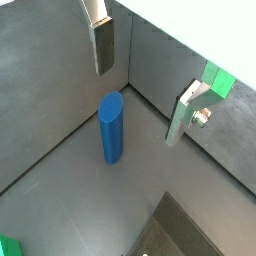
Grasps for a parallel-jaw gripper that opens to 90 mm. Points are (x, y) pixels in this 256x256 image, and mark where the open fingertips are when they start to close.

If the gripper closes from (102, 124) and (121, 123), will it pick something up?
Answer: No

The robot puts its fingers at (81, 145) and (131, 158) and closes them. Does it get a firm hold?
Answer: No

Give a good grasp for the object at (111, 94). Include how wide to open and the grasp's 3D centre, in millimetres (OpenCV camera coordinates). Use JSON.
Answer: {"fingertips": [[94, 122], [129, 122]], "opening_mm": 59, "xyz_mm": [-22, -9, 271]}

